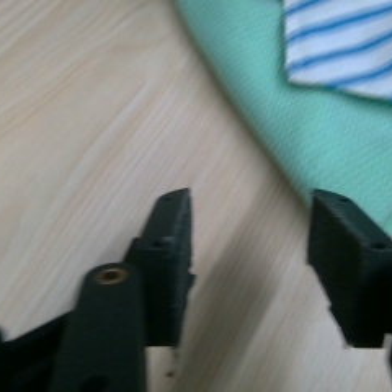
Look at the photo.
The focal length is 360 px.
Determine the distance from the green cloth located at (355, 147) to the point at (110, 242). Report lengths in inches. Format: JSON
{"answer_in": 3.8}
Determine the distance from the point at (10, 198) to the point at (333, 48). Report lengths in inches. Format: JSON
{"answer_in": 5.5}
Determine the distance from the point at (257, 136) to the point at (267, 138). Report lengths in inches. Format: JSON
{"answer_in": 0.4}
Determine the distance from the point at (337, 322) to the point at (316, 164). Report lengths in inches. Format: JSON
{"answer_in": 2.1}
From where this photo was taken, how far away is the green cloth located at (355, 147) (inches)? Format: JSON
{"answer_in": 5.1}
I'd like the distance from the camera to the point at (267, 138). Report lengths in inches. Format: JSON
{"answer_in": 5.4}
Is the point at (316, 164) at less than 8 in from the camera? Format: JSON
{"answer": true}
